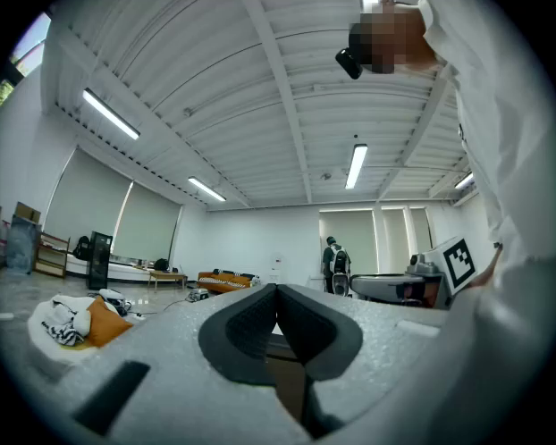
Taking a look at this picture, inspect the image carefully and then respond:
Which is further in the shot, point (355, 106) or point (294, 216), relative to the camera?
point (294, 216)

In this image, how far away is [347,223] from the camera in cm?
359.4

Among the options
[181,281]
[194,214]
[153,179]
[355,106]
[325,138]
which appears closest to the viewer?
[355,106]

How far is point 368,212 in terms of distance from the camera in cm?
352.2

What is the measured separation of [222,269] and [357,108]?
16.405 feet

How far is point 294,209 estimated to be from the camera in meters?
4.031

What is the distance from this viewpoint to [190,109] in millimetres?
1329

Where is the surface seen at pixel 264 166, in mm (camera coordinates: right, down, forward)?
(-284, -1151, 2631)

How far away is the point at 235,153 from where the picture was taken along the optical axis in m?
2.268

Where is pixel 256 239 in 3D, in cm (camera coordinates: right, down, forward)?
(-66.9, 53.6, 407.1)

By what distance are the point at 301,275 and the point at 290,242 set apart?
95.6 centimetres

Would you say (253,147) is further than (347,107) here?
Yes

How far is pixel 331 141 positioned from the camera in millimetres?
1881

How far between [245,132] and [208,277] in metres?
3.955

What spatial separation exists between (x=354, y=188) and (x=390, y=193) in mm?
1185

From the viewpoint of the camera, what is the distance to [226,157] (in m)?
2.384

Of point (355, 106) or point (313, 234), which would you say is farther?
point (313, 234)

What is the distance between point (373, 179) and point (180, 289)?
18.518 feet

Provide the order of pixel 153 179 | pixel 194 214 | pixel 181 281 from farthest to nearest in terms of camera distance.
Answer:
pixel 194 214 → pixel 181 281 → pixel 153 179

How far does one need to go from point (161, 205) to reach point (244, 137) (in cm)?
345.4

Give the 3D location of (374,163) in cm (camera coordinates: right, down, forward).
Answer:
(191.6, -114.8, 221.9)

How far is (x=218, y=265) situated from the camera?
414.3 cm

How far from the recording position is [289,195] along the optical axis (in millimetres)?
3792
